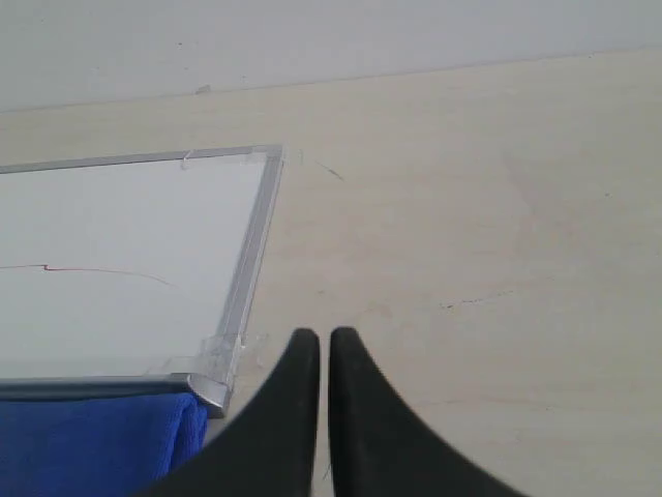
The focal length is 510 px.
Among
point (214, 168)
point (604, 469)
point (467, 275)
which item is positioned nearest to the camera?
point (604, 469)

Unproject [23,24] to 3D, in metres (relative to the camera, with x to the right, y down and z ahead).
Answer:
(-0.373, -0.248, 0.626)

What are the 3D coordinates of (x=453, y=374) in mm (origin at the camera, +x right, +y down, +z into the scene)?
(71, 84, 294)

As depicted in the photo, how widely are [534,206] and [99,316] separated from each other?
336 mm

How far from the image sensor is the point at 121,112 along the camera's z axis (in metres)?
0.654

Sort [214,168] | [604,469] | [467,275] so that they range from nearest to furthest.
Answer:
[604,469] < [467,275] < [214,168]

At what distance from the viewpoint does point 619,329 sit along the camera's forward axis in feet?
0.995

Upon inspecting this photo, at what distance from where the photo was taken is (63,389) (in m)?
0.294

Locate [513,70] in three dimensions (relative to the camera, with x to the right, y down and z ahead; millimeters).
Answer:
(218, -186, 609)

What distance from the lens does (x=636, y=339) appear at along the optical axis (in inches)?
11.68

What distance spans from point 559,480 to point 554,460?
10 millimetres

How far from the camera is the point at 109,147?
0.580m

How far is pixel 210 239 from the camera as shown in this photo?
42.1cm

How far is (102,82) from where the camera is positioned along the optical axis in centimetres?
67.1

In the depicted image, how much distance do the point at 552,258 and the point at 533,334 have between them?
7.2 cm

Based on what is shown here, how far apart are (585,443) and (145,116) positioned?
1.891 ft

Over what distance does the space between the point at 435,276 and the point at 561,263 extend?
8.5cm

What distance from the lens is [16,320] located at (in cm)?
37.2

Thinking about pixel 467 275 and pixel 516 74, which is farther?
pixel 516 74

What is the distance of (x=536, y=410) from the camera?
0.887 ft

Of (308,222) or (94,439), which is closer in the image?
(94,439)

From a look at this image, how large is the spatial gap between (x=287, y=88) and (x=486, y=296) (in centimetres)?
42.0

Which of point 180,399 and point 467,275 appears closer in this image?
point 180,399
